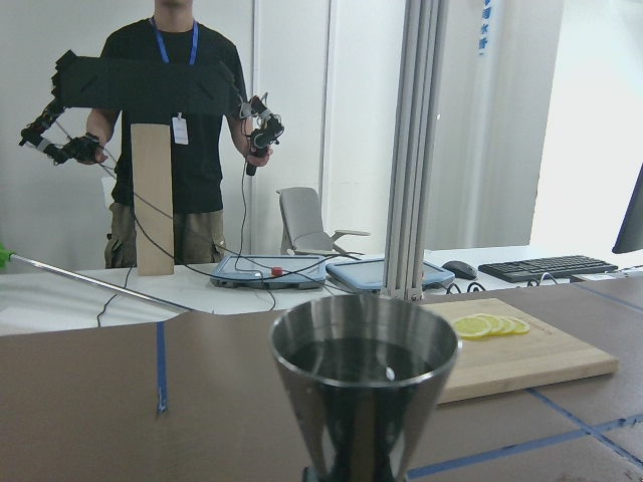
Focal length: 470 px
Estimate the distance from the camera to pixel (x=613, y=408). Report lengths in centimetres. Format: JSON

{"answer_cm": 50.2}

How much more distant than pixel (x=557, y=440) is pixel (x=132, y=306)? Report lengths in centimetres. Format: JSON

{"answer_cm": 59.7}

I'm trying to tell which is farther from the camera, pixel (x=397, y=189) or pixel (x=323, y=63). Format: JSON

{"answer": "pixel (x=323, y=63)"}

I'd like the distance from the camera to pixel (x=318, y=106). Report lengths in centimetres. Format: JSON

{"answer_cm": 263.9}

